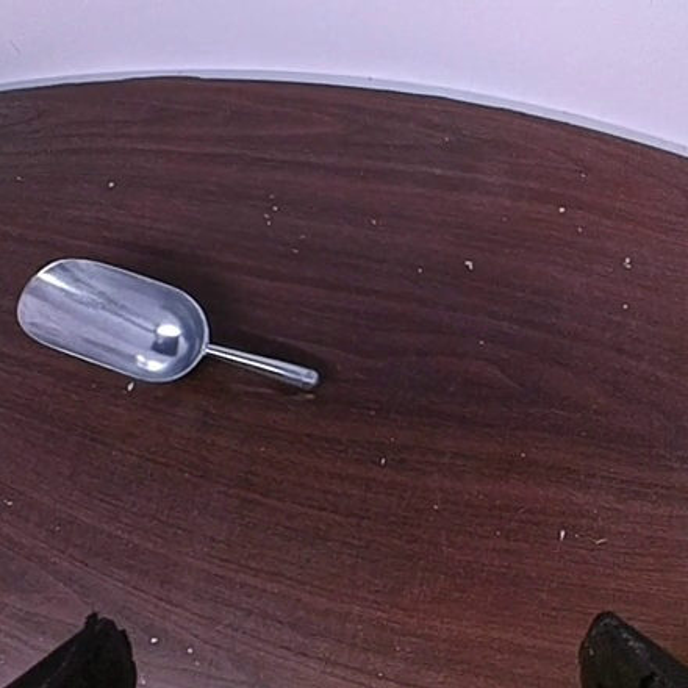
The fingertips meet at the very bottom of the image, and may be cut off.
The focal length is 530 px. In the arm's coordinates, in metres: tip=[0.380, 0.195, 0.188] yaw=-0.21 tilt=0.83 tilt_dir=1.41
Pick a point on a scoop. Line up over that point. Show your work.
Scoop: pixel (129, 324)
Going straight down, the gripper lands at: (375, 617)
Gap right in the image ≈ -0.128 m
Gap up in the image ≈ 0.149 m
Image right, in the arm's axes = (cos(yaw), sin(yaw)) = (cos(-0.21), sin(-0.21)) = (0.978, -0.208)
Image up, in the arm's axes = (-sin(yaw), cos(yaw)) = (0.208, 0.978)
Move = gap right × image right + gap up × image up = -0.128 × (0.978, -0.208) + 0.149 × (0.208, 0.978) = (-0.094, 0.172) m
New position = tip + move = (0.380, 0.195) + (-0.094, 0.172) = (0.286, 0.367) m
Length of the move = √((-0.094)² + 0.172²) = 0.196 m
Lined up already (within 0.02 m)? 0.196 ≥ 0.02, so no
